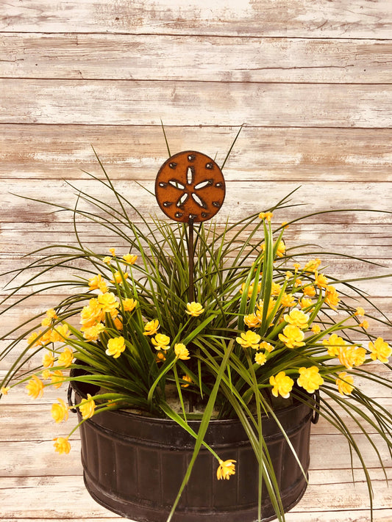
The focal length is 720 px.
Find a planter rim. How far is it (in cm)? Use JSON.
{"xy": [190, 421], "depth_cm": 94.3}
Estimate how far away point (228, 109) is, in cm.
134.1
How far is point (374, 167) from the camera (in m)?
1.397
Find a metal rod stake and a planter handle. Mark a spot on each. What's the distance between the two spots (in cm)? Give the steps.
Metal rod stake: at (190, 261), depth ≈ 100.7 cm
Planter handle: at (316, 407), depth ≈ 101.3 cm
Gap in the image plane ≈ 27.1 cm
Depth gap = 101.3 − 100.7 = 0.6 cm
Straight-line distance = √(gap in the image plane² + depth gap²) = √(27.1² + 0.6²) = 27.1 cm
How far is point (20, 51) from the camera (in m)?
1.297
